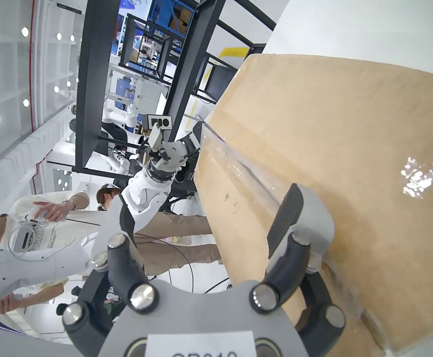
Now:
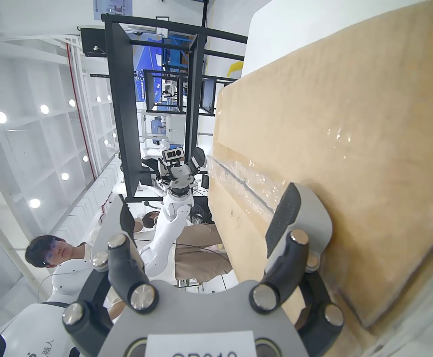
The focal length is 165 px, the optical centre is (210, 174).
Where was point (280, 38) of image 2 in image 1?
[330, 33]
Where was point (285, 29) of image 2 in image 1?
[341, 26]
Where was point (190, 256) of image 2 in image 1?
[142, 247]
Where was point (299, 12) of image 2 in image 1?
[367, 14]
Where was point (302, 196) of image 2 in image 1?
moved
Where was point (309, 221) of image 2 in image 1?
moved
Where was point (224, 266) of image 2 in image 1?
[179, 260]
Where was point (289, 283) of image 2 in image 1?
on the gripper
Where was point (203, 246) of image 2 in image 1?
[159, 237]
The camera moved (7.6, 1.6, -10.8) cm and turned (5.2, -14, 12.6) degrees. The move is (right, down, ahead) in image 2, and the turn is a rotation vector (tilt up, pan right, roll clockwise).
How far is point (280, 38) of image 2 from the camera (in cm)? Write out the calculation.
Same point in image 1: (330, 33)
Lens distortion: too large to triangulate
Depth ≈ 37.2 cm
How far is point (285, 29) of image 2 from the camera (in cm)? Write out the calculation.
Same point in image 1: (341, 26)
Lens distortion: too large to triangulate
Depth ≈ 35.1 cm
